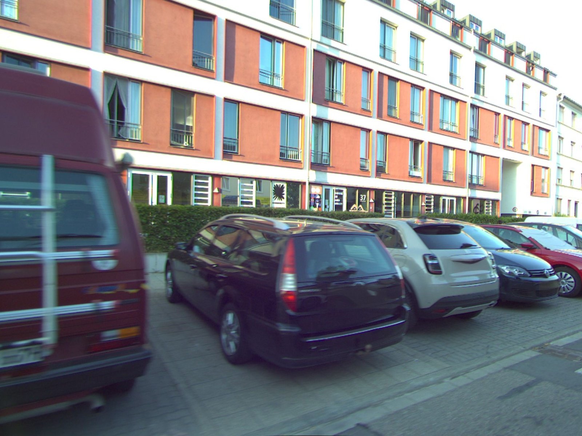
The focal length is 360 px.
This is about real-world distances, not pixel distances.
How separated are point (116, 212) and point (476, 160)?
99.4ft

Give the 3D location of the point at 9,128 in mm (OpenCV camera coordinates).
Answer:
(-1858, -567, 2488)

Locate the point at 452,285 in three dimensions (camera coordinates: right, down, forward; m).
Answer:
(2.11, 0.85, 4.55)

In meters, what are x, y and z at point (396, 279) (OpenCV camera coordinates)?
(1.18, 0.66, 3.91)

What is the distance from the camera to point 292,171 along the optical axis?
1895 cm

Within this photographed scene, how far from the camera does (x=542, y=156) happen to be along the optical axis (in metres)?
33.4

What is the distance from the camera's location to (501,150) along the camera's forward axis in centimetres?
2951

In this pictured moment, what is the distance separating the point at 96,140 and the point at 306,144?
1692 cm

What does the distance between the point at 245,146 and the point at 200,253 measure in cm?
1325

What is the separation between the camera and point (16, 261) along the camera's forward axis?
2018mm

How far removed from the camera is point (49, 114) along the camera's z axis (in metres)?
2.66

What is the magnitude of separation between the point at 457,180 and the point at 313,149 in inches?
519

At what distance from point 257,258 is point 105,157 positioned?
1.69 metres

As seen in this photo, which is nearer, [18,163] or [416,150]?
[18,163]

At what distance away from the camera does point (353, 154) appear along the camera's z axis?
2115 cm

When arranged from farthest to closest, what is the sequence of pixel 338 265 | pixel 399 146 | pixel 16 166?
pixel 399 146 → pixel 338 265 → pixel 16 166

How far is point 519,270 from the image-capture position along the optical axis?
20.7 ft

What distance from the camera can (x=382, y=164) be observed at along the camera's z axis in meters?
22.5

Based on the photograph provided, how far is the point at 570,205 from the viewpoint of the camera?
37664 millimetres

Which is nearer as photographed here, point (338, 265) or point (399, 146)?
point (338, 265)

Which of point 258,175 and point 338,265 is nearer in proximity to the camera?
point 338,265

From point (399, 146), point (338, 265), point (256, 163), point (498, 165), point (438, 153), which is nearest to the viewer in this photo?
point (338, 265)

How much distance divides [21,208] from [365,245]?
275cm
